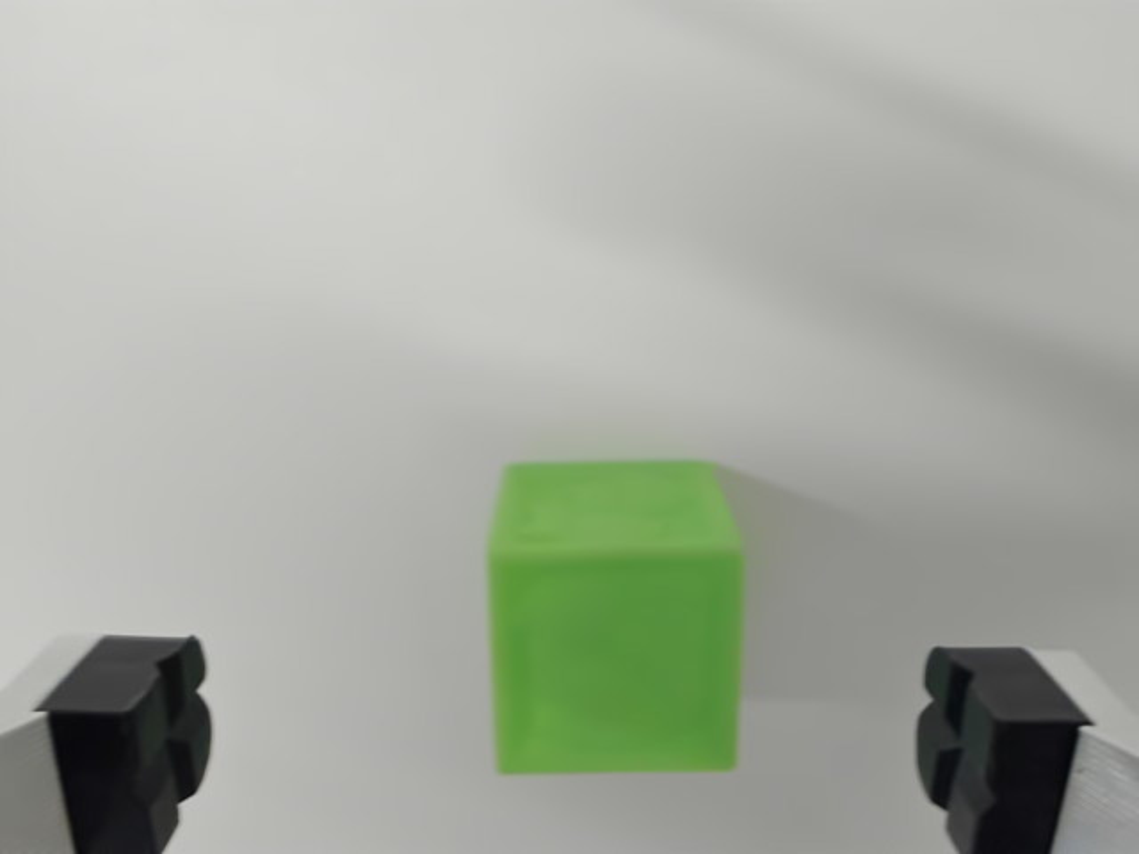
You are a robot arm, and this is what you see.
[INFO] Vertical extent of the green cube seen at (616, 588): 5.8cm
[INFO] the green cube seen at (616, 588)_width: 5.0cm
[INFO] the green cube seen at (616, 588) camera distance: 18.0cm
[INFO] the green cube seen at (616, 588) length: 7.2cm
